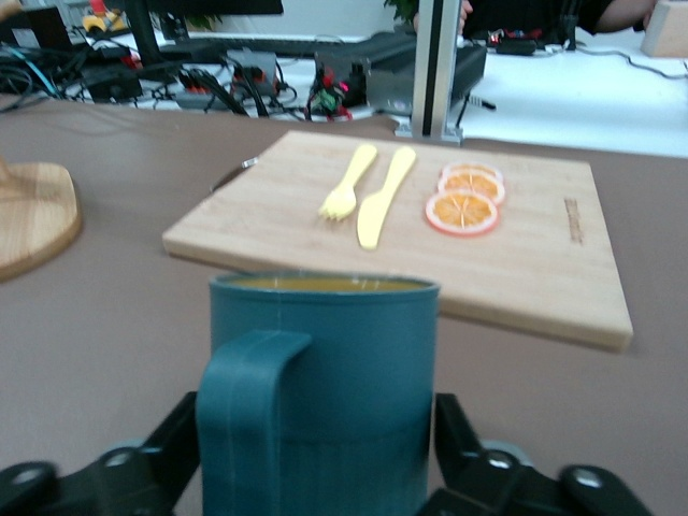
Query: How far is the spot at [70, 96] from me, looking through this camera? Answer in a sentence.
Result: The spot at [70, 96] has a depth from the camera of 28.6 in.
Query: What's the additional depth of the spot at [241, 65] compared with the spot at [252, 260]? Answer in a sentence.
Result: Relative to the camera, the spot at [241, 65] is deeper than the spot at [252, 260] by 13.9 in.
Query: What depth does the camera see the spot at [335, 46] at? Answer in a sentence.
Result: Looking through the camera, the spot at [335, 46] is about 27.0 in away.
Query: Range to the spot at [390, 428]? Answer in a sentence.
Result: Along the camera's viewing axis, the spot at [390, 428] is 4.8 in out.
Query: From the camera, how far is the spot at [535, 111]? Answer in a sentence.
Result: Seen from the camera, the spot at [535, 111] lies at a depth of 24.1 in.
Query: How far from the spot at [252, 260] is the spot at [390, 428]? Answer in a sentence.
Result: The real-world distance between the spot at [390, 428] and the spot at [252, 260] is approximately 8.1 in.
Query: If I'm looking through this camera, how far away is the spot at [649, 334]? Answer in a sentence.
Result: From the viewpoint of this photo, the spot at [649, 334] is 9.9 in away.
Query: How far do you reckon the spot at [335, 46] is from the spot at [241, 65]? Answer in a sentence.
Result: The 3D distance between the spot at [335, 46] and the spot at [241, 65] comes to 6.2 in.
